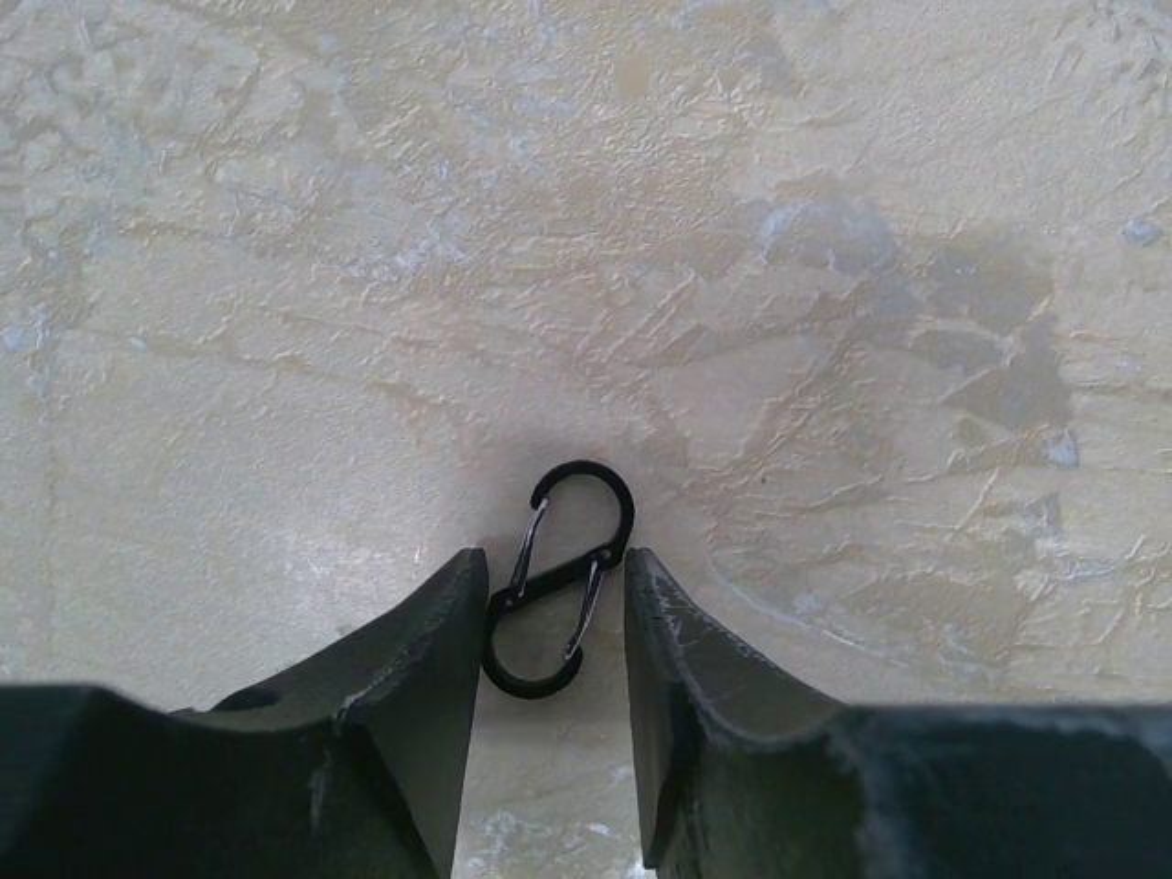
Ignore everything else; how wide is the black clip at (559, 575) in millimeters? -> 18 mm
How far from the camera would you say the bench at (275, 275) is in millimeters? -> 153 mm
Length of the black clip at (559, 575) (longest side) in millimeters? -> 52 mm
